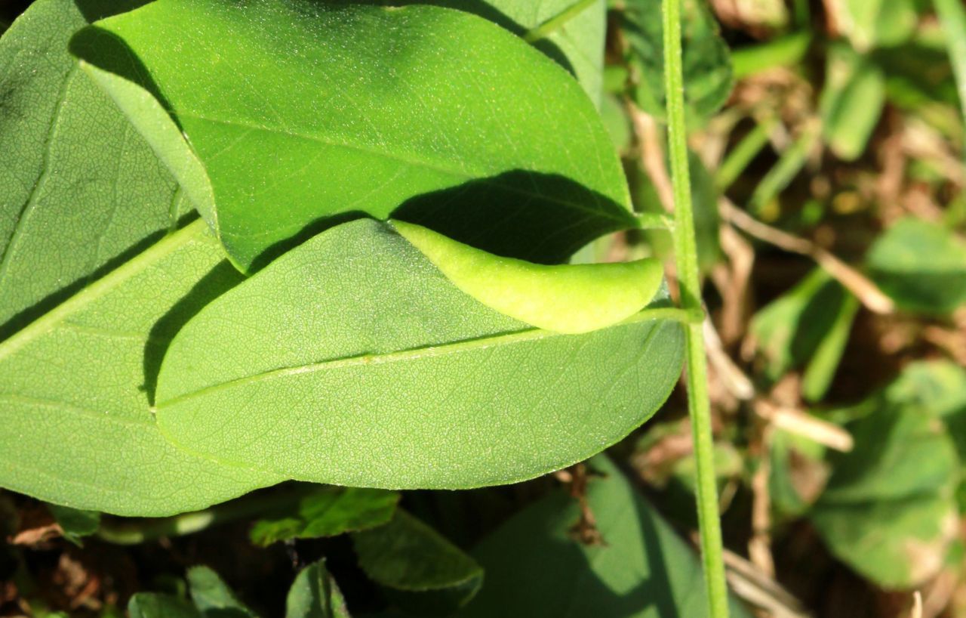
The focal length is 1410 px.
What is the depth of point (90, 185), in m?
0.095
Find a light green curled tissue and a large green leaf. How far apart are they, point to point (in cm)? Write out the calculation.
Light green curled tissue: pixel (541, 284), depth ≈ 9.1 cm
Large green leaf: pixel (401, 375), depth ≈ 9.3 cm
Gap in the image plane ≈ 1.1 cm
Depth gap = 9.3 − 9.1 = 0.2 cm
Straight-line distance = √(gap in the image plane² + depth gap²) = √(1.1² + 0.2²) = 1.1 cm
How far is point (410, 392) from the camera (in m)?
0.093
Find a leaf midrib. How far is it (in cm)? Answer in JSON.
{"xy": [411, 354], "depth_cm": 9.3}
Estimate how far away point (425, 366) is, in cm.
9.4
